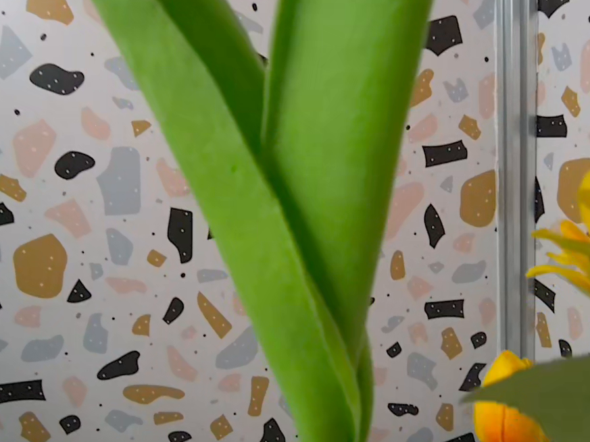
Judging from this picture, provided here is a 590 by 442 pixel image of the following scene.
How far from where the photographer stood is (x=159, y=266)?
1.724 feet

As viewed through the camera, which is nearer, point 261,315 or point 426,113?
point 261,315

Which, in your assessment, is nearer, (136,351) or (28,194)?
(28,194)

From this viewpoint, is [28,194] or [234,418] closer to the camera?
[28,194]

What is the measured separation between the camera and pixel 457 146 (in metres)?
0.518

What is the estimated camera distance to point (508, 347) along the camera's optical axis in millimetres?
566

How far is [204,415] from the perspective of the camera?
1.852ft

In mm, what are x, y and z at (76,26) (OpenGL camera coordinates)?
(-215, 181, -470)

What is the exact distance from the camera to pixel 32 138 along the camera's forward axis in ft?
1.600

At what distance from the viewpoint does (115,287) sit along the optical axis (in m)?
0.526

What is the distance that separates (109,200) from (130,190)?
0.024 metres

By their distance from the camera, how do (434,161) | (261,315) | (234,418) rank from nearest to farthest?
(261,315) → (434,161) → (234,418)

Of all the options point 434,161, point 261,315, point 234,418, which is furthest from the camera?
point 234,418

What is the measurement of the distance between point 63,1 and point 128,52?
0.487 m

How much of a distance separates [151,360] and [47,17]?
355 mm

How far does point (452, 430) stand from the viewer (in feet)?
1.982

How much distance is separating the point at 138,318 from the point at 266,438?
211 mm

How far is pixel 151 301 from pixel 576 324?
0.469 metres

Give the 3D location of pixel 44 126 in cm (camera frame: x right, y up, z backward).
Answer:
(-25.2, 9.0, -48.7)

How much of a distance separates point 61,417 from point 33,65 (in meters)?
0.360

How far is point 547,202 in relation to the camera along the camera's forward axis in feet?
1.599

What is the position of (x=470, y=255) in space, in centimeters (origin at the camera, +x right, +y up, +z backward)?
(22.0, -4.0, -55.1)

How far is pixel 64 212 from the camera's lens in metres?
0.505
